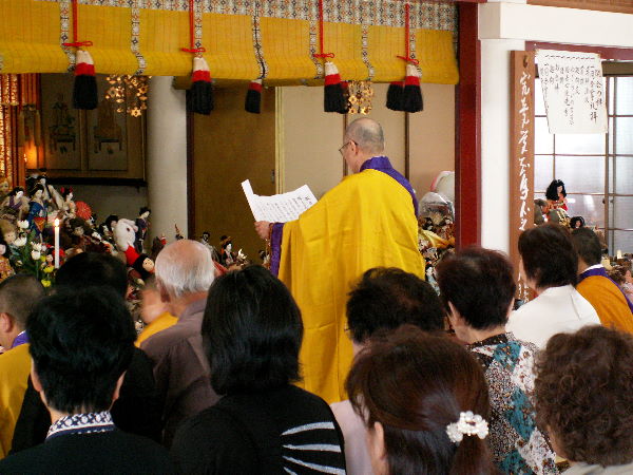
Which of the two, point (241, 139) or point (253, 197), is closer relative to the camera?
point (253, 197)

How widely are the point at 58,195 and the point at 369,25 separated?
3.31m

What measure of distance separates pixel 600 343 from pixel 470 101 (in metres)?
3.95

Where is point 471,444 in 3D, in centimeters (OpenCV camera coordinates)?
(21, 29, 125)

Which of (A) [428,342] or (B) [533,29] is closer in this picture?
(A) [428,342]

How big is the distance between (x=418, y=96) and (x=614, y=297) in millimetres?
1967

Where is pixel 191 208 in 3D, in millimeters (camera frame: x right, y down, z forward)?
(-1248, -290, 9070)

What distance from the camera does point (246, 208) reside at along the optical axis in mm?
8727

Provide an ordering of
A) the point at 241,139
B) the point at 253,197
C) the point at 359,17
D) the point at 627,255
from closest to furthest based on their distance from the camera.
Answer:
the point at 253,197
the point at 359,17
the point at 627,255
the point at 241,139

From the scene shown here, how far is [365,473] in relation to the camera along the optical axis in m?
1.86

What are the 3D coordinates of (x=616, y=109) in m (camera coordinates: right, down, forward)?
(3.00, -1.28, 9.08)

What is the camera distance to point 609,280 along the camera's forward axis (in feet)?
11.6

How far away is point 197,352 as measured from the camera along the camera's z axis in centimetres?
232

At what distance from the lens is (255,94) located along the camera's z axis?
5.26 meters

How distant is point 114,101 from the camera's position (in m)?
10.3

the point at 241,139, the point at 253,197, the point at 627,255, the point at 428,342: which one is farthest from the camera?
the point at 241,139

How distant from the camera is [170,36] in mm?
4410

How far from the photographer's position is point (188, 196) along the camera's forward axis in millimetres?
9070

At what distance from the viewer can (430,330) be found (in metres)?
2.04

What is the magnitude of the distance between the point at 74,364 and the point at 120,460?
0.19 m

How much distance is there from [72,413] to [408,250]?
2.93 m

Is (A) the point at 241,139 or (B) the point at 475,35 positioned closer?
(B) the point at 475,35

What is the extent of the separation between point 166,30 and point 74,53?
1.57 feet
